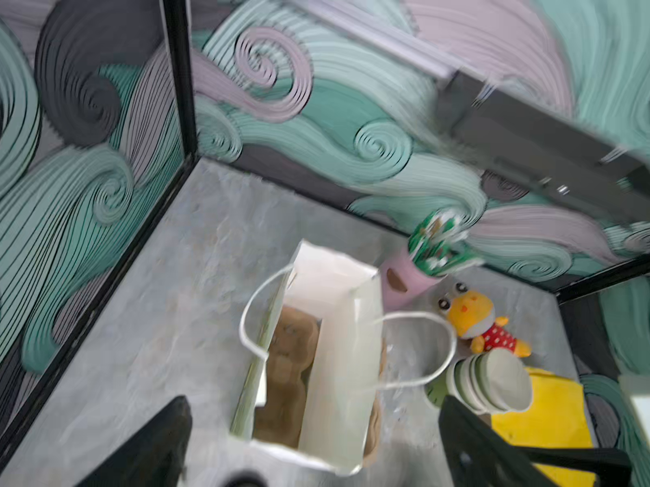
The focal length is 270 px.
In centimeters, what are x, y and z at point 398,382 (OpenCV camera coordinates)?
(15.4, 27.3, 57.4)

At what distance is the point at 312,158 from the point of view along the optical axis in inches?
27.40

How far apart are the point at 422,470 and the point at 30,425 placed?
63.9 centimetres

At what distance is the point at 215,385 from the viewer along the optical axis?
0.47 meters

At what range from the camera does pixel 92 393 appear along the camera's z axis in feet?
1.33

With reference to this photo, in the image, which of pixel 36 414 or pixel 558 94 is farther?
pixel 558 94

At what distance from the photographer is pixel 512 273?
2.948ft

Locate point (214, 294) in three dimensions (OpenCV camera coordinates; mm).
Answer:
(-225, 96, 542)

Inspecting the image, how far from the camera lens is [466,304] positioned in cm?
64.6

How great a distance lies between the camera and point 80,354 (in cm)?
42.5

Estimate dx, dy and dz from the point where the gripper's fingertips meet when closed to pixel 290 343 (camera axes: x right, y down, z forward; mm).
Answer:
(-61, 123, 414)

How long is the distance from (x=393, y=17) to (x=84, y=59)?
453 mm

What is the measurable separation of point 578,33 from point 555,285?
0.72 meters

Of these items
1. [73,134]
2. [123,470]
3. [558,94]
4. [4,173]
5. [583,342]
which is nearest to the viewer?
[123,470]

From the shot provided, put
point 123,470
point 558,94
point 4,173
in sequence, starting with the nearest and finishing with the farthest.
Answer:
point 123,470
point 4,173
point 558,94

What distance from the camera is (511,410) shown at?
41.2 centimetres

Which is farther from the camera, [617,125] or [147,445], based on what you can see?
[617,125]

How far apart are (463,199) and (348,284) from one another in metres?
0.48

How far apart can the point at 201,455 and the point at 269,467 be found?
0.360 ft

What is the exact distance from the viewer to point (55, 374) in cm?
43.1

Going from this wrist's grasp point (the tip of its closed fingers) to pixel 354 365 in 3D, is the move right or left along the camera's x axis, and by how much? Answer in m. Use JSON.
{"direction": "right", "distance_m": 0.040}

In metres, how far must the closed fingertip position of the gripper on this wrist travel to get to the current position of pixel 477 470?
0.05

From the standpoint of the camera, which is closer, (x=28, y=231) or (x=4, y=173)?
(x=4, y=173)

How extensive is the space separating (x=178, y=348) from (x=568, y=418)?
786 millimetres

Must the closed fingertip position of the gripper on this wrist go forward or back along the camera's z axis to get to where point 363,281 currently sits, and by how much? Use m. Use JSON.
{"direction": "forward", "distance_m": 0.294}

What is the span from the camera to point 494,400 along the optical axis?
420 millimetres

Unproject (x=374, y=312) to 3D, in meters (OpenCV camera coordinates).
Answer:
(0.062, 0.084, 0.350)
